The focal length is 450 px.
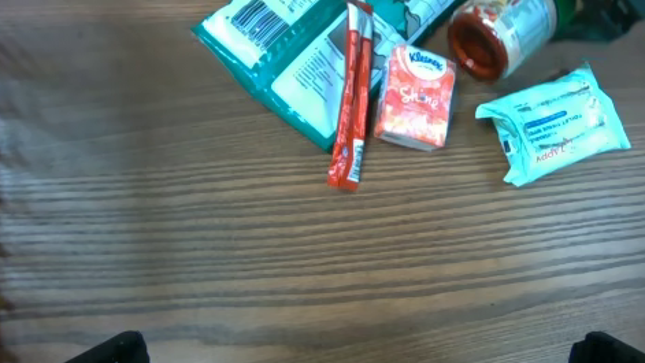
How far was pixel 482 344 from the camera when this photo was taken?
13.41 inches

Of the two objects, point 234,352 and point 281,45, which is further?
point 281,45

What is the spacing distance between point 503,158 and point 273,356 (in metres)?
0.247

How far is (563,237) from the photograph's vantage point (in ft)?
1.189

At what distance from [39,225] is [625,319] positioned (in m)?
0.470

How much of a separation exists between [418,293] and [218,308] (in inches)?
6.00

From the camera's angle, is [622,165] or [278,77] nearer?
[278,77]

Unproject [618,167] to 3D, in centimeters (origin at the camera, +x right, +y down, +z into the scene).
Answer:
(26.9, -1.3, 37.8)

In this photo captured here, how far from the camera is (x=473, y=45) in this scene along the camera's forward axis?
1.117 feet

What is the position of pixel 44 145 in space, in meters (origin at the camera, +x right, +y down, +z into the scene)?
(-0.201, -0.025, 0.343)

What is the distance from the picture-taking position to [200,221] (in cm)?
34.2

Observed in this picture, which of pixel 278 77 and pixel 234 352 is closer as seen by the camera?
pixel 234 352

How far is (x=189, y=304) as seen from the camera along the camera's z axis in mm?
330

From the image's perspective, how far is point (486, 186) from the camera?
0.365 metres

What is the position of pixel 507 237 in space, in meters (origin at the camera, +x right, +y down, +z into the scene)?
(0.156, 0.047, 0.358)

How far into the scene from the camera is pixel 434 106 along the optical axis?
34.3 cm

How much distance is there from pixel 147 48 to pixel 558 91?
33.5cm

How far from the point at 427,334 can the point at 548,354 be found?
4.15 inches

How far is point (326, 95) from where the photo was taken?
13.85 inches

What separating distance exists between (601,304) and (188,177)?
0.357 metres

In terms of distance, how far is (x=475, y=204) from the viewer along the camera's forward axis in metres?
0.361
